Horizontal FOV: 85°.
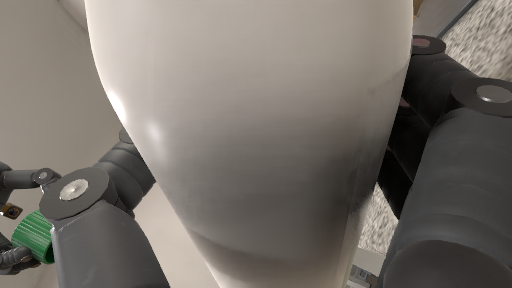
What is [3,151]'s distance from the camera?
167.1 centimetres

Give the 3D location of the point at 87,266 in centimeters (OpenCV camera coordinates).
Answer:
(-4.0, 2.9, 6.7)

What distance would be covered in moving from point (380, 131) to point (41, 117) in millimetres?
2254

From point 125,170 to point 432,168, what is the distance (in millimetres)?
91

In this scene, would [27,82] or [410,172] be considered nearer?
[410,172]

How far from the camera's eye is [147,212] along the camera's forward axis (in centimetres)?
256.0

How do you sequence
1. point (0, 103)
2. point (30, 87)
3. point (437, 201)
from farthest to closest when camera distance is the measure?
point (30, 87)
point (0, 103)
point (437, 201)

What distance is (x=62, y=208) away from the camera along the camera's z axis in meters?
0.084

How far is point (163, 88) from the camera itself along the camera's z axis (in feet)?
0.161

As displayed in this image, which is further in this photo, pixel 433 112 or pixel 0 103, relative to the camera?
pixel 0 103

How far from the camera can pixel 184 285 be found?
2404 millimetres

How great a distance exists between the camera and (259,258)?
0.299ft

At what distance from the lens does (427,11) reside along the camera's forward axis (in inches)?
14.13

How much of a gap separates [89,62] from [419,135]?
233.3 centimetres

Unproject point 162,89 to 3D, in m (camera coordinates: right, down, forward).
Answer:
(-0.016, -0.009, 0.049)

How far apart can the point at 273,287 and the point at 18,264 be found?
1.100 ft

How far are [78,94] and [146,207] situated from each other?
1119 mm

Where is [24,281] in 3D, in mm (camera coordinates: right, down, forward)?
(-1885, 1120, 2295)

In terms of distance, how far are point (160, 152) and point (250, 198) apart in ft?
0.076

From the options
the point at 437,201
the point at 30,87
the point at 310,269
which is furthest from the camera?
the point at 30,87

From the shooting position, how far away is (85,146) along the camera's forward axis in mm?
2308

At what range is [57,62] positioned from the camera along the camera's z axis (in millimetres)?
1759

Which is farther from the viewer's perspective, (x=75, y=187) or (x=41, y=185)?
(x=41, y=185)
